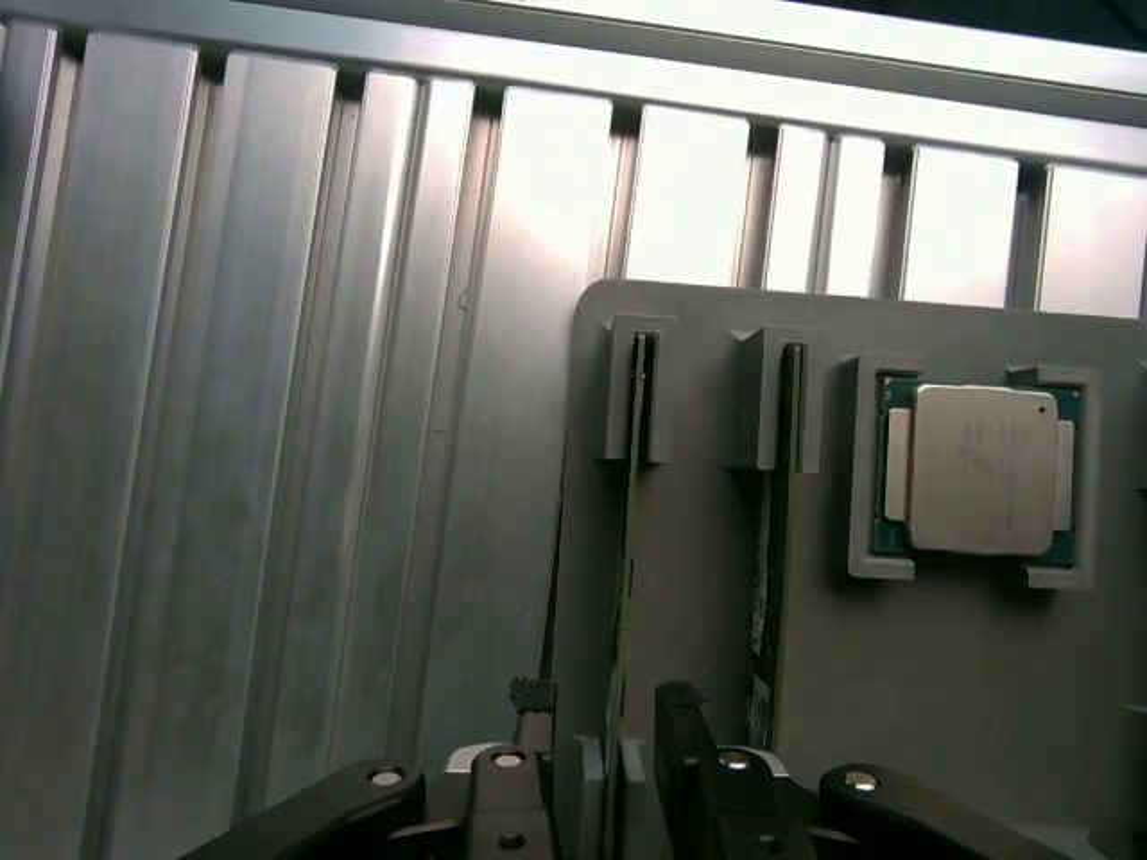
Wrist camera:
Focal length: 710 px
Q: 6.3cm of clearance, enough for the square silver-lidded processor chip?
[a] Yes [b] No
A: a
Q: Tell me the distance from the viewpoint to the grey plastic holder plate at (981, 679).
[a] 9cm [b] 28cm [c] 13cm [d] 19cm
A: d
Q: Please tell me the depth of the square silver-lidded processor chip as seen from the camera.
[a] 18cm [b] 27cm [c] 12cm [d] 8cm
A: a
